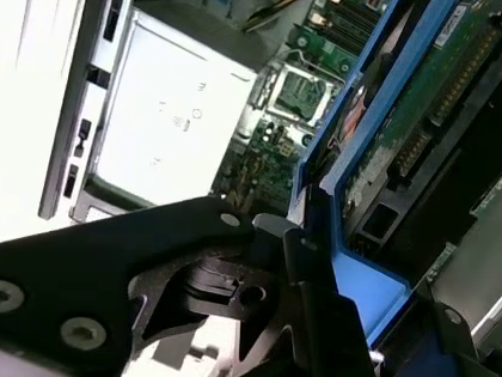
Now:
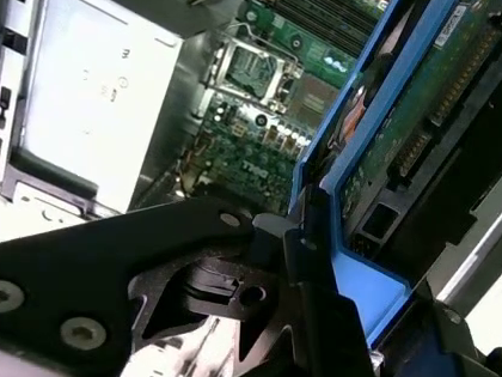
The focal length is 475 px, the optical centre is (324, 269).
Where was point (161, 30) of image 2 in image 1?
[237, 65]
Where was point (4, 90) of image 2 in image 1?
[84, 122]
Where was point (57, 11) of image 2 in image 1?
[139, 48]
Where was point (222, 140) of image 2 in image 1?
[268, 159]
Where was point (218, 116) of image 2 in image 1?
[266, 137]
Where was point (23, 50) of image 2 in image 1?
[105, 85]
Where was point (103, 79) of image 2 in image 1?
[177, 110]
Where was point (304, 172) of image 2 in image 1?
on the gripper
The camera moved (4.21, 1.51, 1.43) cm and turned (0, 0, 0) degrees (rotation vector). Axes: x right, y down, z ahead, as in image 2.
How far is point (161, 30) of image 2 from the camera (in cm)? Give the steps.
Match in image 1: (237, 65)
Lens distortion: small
Corrected for the turn = (237, 65) rotated by (0, 0, 0) degrees = (237, 65)
Shift in x = 237 - 161 = 76 px
Pixels from centre = 237 - 324 = -87 px
Depth = (focal length * move right - pixels from centre * move ahead) / shift = (475 * 4.21 - (-87) * 1.43) / 76 = (1999.75 - (-124.41)) / 76 = 2124.16 / 76 = 27.9 cm
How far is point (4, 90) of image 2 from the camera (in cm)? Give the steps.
Match in image 1: (84, 122)
Lens distortion: too large to triangulate
Estimated depth: about 28.4 cm
